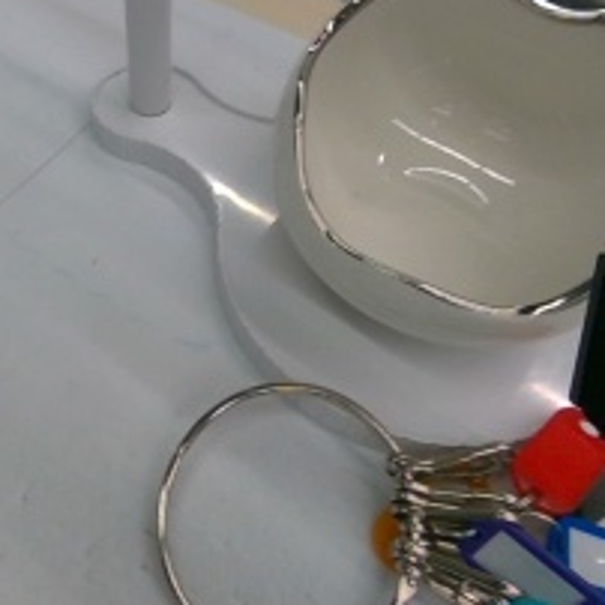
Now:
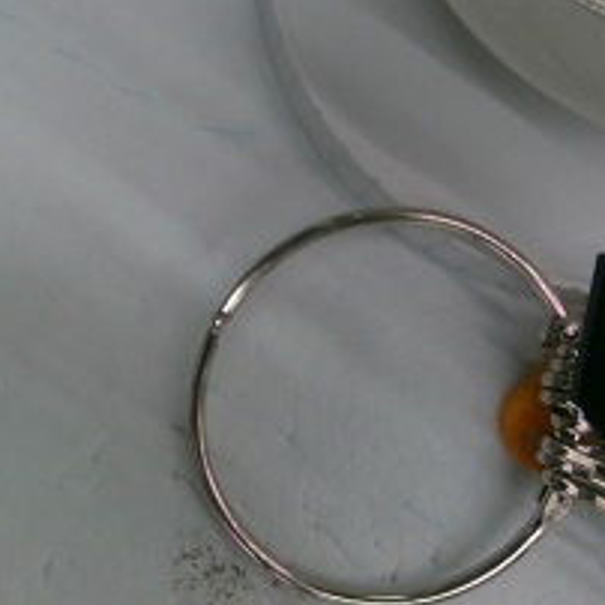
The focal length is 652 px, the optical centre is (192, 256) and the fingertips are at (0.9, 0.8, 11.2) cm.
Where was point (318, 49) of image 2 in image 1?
[247, 295]
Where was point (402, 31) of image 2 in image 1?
[296, 287]
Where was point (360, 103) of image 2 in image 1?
[270, 324]
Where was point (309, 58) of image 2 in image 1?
[241, 298]
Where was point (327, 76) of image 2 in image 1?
[252, 309]
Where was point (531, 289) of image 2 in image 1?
[380, 440]
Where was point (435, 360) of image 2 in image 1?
[324, 492]
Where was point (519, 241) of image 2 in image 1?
[369, 407]
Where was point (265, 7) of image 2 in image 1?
[217, 273]
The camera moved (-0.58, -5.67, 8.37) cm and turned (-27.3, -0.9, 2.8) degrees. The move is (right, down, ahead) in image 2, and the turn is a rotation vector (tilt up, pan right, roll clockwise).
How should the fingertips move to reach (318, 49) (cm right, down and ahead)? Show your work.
Same point in image 1: (247, 295)
Lens distortion: small
Corrected for the turn = (247, 295) rotated by (27.3, 0.9, -2.8) degrees = (257, -36)
Parallax in y = -36 − 49 = -85 px
Pixels from centre = -36 − 256 = -292 px
Depth = (focal length × move down − pixels from centre × move ahead) ÷ parallax = (652 × (-5.67) − (-292) × 8.37) ÷ (-85) = (-3696.84 − (-2444.04)) ÷ (-85) = -1252.8 ÷ (-85) = 14.7 cm
Right of the camera = (x − centre x) × depth ÷ focal length = (318 − 192) × 14.7 ÷ 652 = 2.8 cm
Down from the camera = (y − centre y) × depth ÷ focal length = (49 − 256) × 14.7 ÷ 652 = -4.7 cm
From the fingertips = (right, down, depth) − fingertips = (2.8, -4.7, 14.7) − (0.9, 0.8, 11.2) = (1.9, -5.5, 3.5) cm
Between the fingers? no
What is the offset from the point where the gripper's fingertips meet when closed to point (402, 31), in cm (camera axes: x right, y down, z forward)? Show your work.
Same point in image 1: (296, 287)
Lens distortion: small
Corrected for the turn = (296, 287) rotated by (27.3, 0.9, -2.8) degrees = (311, -49)
Parallax in x = 311 − 402 = -91 px
Pixels from centre = 311 − 192 = 119 px
Depth = (focal length × move right − pixels from centre × move ahead) ÷ parallax = (652 × (-0.58) − 119 × 8.37) ÷ (-91) = (-378.16 − 996.03) ÷ (-91) = -1374.19 ÷ (-91) = 15.1 cm
Right of the camera = (x − centre x) × depth ÷ focal length = (402 − 192) × 15.1 ÷ 652 = 4.9 cm
Down from the camera = (y − centre y) × depth ÷ focal length = (31 − 256) × 15.1 ÷ 652 = -5.2 cm
From the fingertips = (right, down, depth) − fingertips = (4.9, -5.2, 15.1) − (0.9, 0.8, 11.2) = (4.0, -6.0, 3.9) cm
Between the fingers? no
